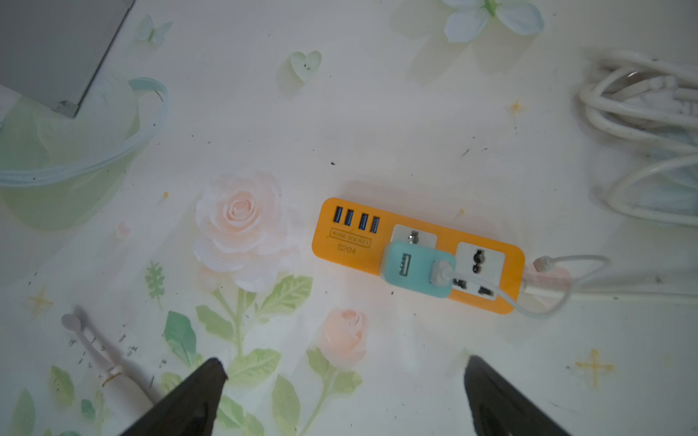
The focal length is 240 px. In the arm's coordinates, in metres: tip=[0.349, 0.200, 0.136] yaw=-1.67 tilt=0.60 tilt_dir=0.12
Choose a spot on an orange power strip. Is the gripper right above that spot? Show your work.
Orange power strip: pixel (351, 241)
Where the gripper would land: (365, 306)
Offset right in the picture ≈ -0.009 m
Offset up in the picture ≈ 0.052 m
Picture right, in the arm's axes = (cos(yaw), sin(yaw)) = (cos(-1.67), sin(-1.67)) = (-0.099, -0.995)
Picture up, in the arm's axes = (-sin(yaw), cos(yaw)) = (0.995, -0.099)
Move = offset right · picture right + offset up · picture up = -0.009 · (-0.099, -0.995) + 0.052 · (0.995, -0.099) = (0.053, 0.004) m
New position = tip + move = (0.349, 0.200) + (0.053, 0.004) = (0.402, 0.204) m
Distance to move = √(0.053² + 0.004²) = 0.053 m
Lined up (within 0.02 m)? 0.053 ≥ 0.02, so no
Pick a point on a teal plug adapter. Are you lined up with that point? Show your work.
Teal plug adapter: pixel (416, 270)
Where the gripper would land: (365, 306)
Offset right in the picture ≈ 0.036 m
Offset up in the picture ≈ 0.033 m
Picture right, in the arm's axes = (cos(yaw), sin(yaw)) = (cos(-1.67), sin(-1.67)) = (-0.099, -0.995)
Picture up, in the arm's axes = (-sin(yaw), cos(yaw)) = (0.995, -0.099)
Move = offset right · picture right + offset up · picture up = 0.036 · (-0.099, -0.995) + 0.033 · (0.995, -0.099) = (0.029, -0.039) m
New position = tip + move = (0.349, 0.200) + (0.029, -0.039) = (0.378, 0.161) m
Distance to move = √(0.029² + (-0.039)²) = 0.049 m
Lined up (within 0.02 m)? 0.049 ≥ 0.02, so no
